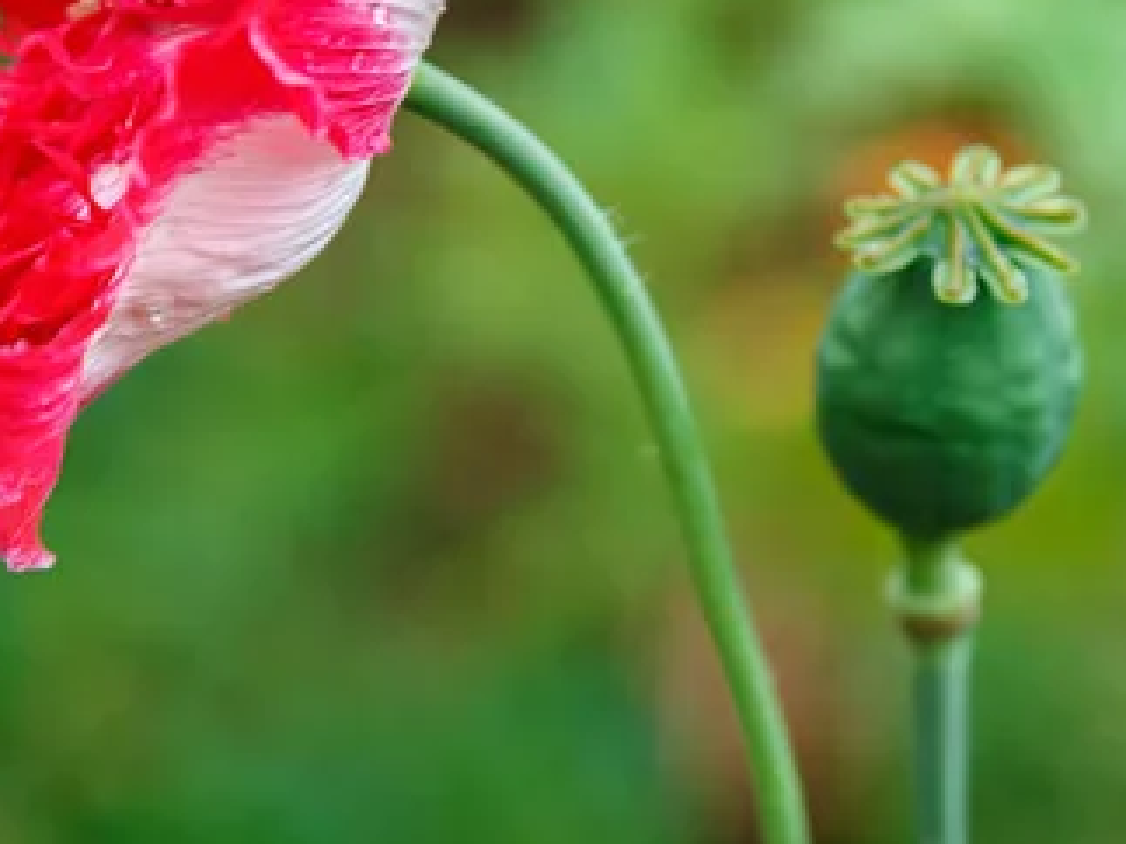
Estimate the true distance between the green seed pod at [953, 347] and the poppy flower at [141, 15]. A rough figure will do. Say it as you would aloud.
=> eight centimetres
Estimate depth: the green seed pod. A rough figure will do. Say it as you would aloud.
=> forty-one centimetres
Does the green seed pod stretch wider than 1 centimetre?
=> yes
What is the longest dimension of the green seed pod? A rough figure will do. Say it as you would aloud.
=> four centimetres
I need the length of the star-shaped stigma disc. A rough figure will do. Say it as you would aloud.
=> two centimetres
